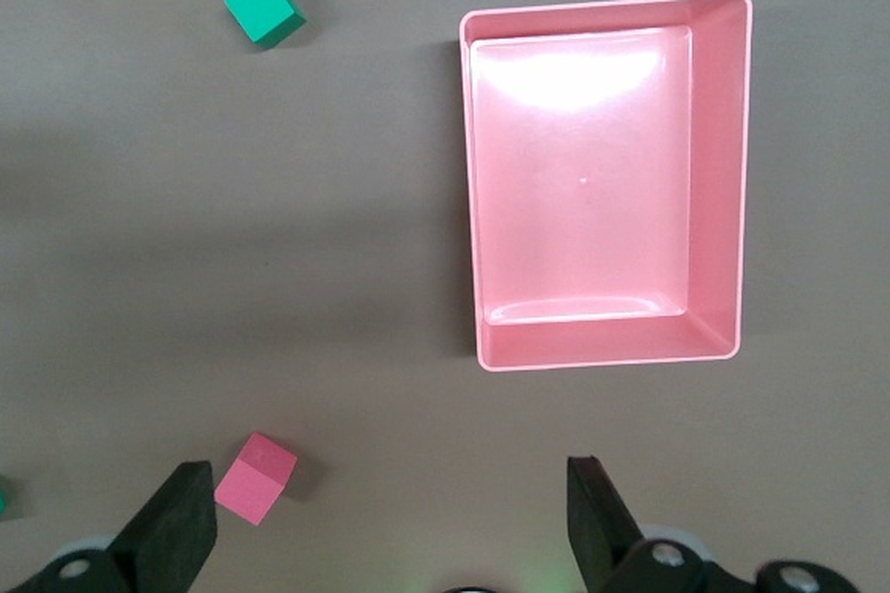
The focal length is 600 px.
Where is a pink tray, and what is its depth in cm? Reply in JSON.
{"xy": [737, 185], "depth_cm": 52.8}
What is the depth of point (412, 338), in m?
0.666
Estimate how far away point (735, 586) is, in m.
0.103
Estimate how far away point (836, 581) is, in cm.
9.5
